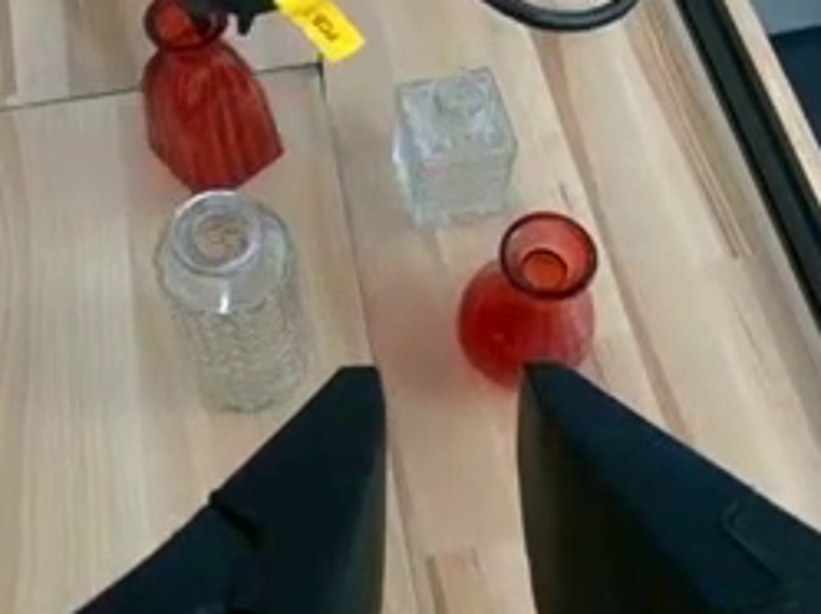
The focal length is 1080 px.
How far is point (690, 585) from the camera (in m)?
0.064
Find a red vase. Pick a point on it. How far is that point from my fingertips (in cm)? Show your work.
Where the fingertips would meet: pixel (453, 407), depth ≈ 10.9 cm
Red vase: pixel (215, 143), depth ≈ 52.8 cm
Forward = object depth - fingertip depth = 52.8 - 10.9 = 41.9 cm
Right of the fingertips ≈ -7.6 cm
Down from the fingertips ≈ -5.8 cm
Distance = √(forward² + right² + down²) = √(41.9² + (-7.6)² + (-5.8)²) = 43.0 cm
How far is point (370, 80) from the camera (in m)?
0.643
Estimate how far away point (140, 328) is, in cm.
52.3
